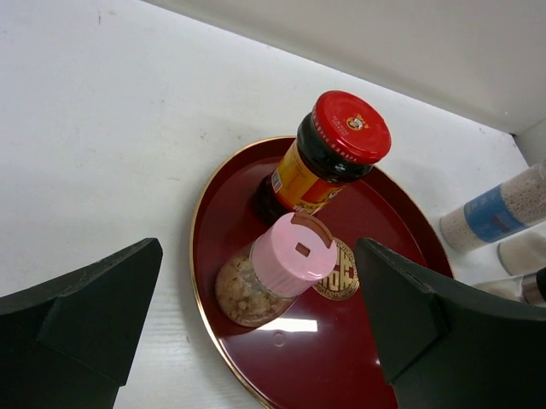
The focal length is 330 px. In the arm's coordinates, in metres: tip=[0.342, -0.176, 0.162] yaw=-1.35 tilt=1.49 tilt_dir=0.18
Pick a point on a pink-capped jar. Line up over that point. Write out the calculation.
Pink-capped jar: pixel (262, 280)
Going straight down, the gripper lands at: (181, 326)
Gap right in the image: about 0.031 m
Gap up in the image: about 0.011 m
Image right, in the arm's axes = (cos(yaw), sin(yaw)) = (cos(-1.35), sin(-1.35)) = (0.219, -0.976)
Image up, in the arm's axes = (-sin(yaw), cos(yaw)) = (0.976, 0.219)
Move = gap right * image right + gap up * image up = 0.031 * (0.219, -0.976) + 0.011 * (0.976, 0.219) = (0.018, -0.028) m
Target = tip + move = (0.342, -0.176) + (0.018, -0.028) = (0.360, -0.204) m
Length of the move = sqrt(0.018^2 + (-0.028)^2) = 0.033 m
Lined up before moving (within 0.02 m)? 0.033 >= 0.02, so no
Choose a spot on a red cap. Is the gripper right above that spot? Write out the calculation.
Red cap: pixel (350, 125)
Going straight down, the gripper lands at: (181, 326)
Gap right in the image: about 0.074 m
Gap up in the image: about 0.115 m
Image right, in the arm's axes = (cos(yaw), sin(yaw)) = (cos(-1.35), sin(-1.35)) = (0.219, -0.976)
Image up, in the arm's axes = (-sin(yaw), cos(yaw)) = (0.976, 0.219)
Move = gap right * image right + gap up * image up = 0.074 * (0.219, -0.976) + 0.115 * (0.976, 0.219) = (0.128, -0.047) m
Target = tip + move = (0.342, -0.176) + (0.128, -0.047) = (0.470, -0.223) m
Length of the move = sqrt(0.128^2 + (-0.047)^2) = 0.136 m
Lined up (within 0.02 m)? 0.136 >= 0.02, so no
